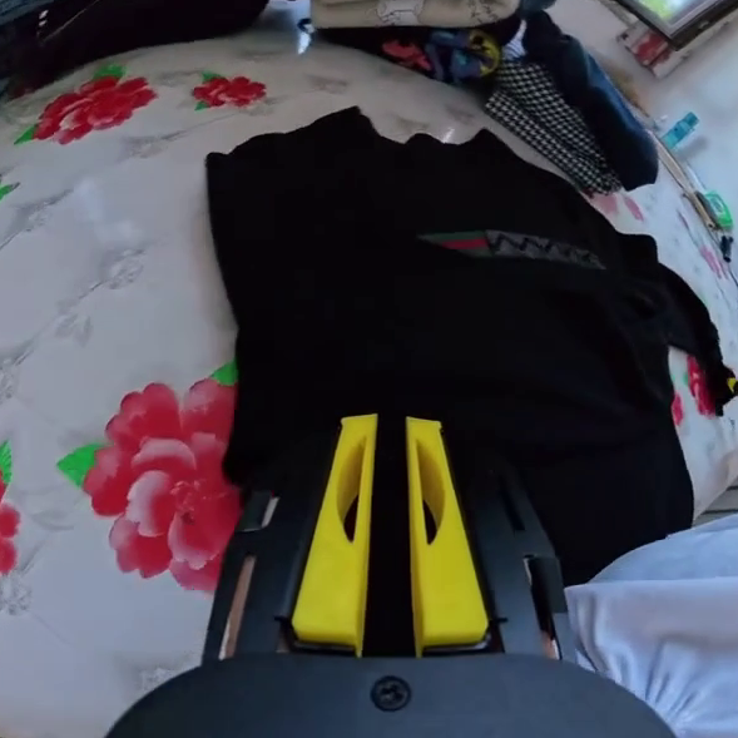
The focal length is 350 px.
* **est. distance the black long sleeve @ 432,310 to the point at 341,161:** 0.176m
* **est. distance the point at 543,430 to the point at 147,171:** 0.418m
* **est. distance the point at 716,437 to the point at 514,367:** 0.560m
